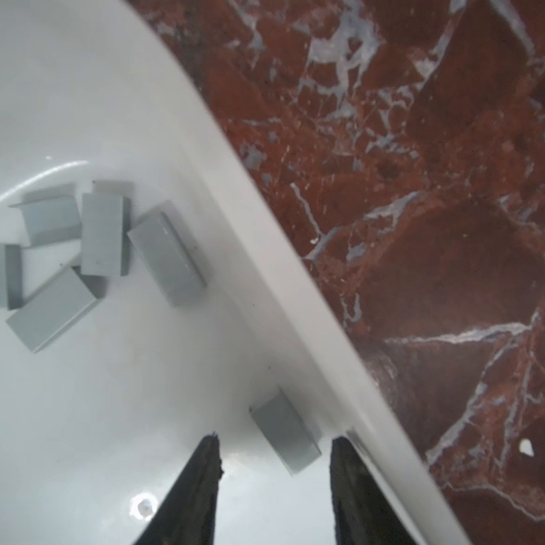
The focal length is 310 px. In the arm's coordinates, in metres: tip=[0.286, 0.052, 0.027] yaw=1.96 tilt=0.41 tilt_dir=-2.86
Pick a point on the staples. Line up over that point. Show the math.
Staples: at (107, 234)
Where the gripper would land: (265, 423)
Error right in the image ≈ -0.049 m
Error up in the image ≈ 0.061 m
Image right, in the arm's axes = (cos(yaw), sin(yaw)) = (cos(1.96), sin(1.96)) = (-0.379, 0.925)
Image up, in the arm's axes = (-sin(yaw), cos(yaw)) = (-0.925, -0.379)
Move = error right × image right + error up × image up = -0.049 × (-0.379, 0.925) + 0.061 × (-0.925, -0.379) = (-0.038, -0.068) m
New position = tip + move = (0.286, 0.052) + (-0.038, -0.068) = (0.248, -0.016) m
Distance to move = √((-0.038)² + (-0.068)²) = 0.078 m
Lined up already (within 0.02 m)? 0.078 ≥ 0.02, so no
